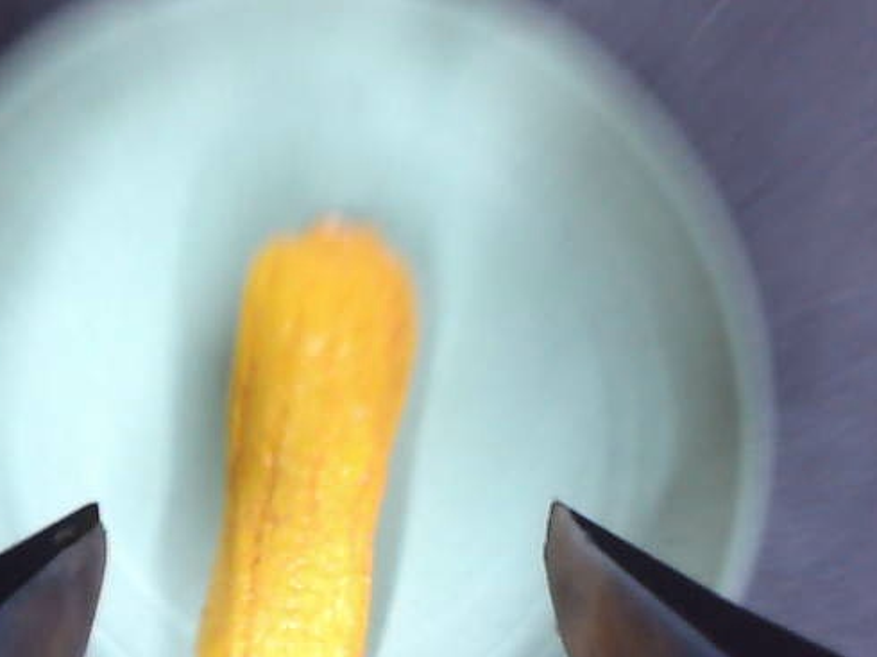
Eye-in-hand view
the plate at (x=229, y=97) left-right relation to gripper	Left.
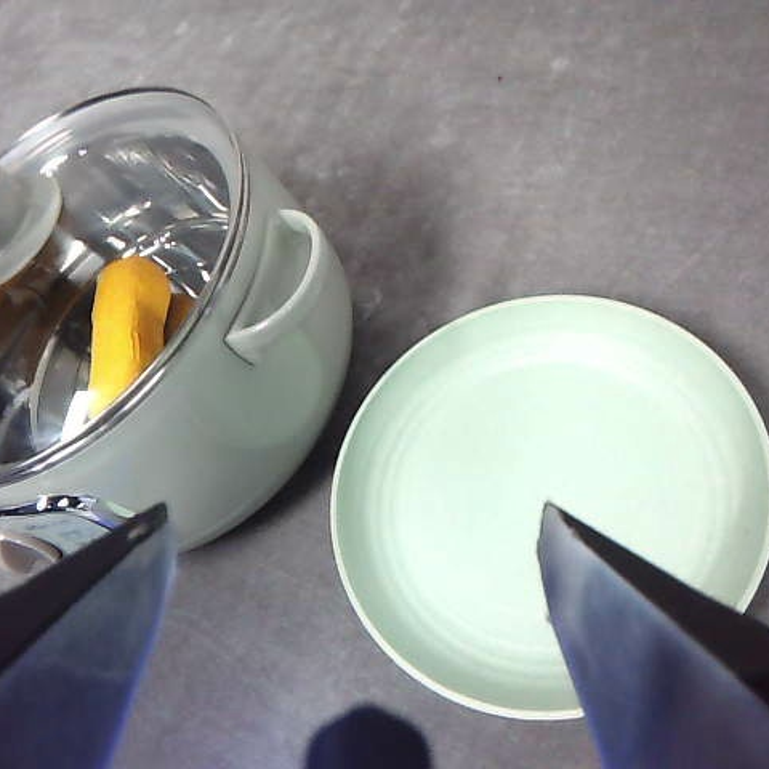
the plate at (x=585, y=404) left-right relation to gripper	Right.
